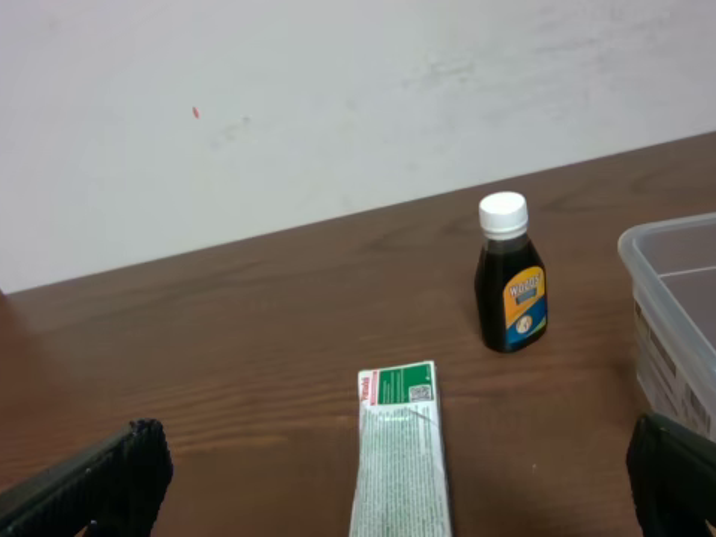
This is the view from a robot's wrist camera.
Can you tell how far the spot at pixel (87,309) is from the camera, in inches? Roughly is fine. Close to 23in.
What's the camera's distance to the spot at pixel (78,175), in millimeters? About 607mm from the camera.
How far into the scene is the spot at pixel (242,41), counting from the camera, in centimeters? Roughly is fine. Depth: 53cm.
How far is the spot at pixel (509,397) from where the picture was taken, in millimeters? It's 309mm away.
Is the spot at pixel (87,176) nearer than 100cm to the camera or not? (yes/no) Yes.
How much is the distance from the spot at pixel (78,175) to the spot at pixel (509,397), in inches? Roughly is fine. It's about 22in.
